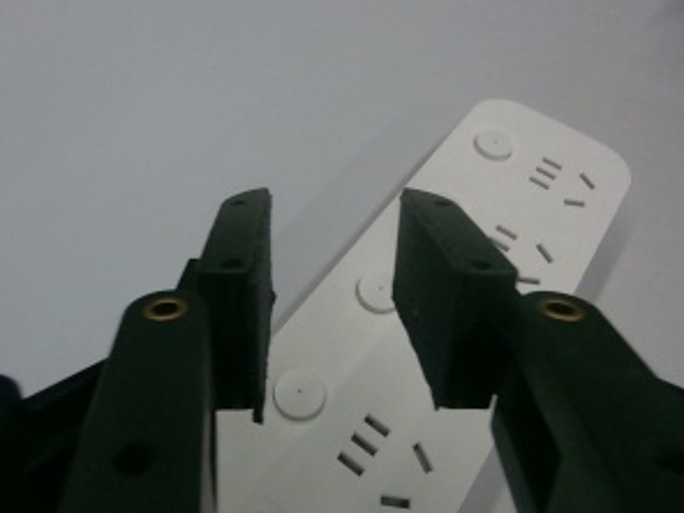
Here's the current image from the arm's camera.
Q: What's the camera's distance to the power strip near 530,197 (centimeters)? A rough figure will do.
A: Roughly 19 centimeters from the viewpoint.
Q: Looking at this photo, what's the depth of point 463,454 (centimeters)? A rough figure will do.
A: Roughly 14 centimeters.
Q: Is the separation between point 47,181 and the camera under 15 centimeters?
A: no
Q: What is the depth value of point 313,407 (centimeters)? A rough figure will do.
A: 14 centimeters or so.
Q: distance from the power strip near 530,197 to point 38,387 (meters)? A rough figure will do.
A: I'd say 0.19 meters.
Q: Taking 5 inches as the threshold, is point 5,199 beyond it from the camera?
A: yes
